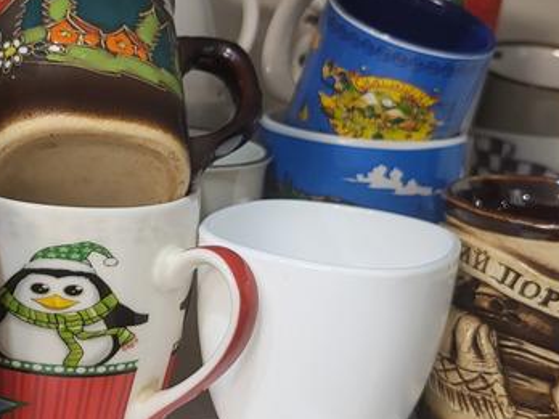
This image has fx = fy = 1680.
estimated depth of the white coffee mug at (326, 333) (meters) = 0.553
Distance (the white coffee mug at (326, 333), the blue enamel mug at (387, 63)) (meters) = 0.147
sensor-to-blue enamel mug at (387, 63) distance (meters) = 0.653
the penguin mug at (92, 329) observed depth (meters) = 0.561
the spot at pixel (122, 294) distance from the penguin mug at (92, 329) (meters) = 0.016
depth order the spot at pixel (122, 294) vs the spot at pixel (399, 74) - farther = spot at pixel (399, 74)
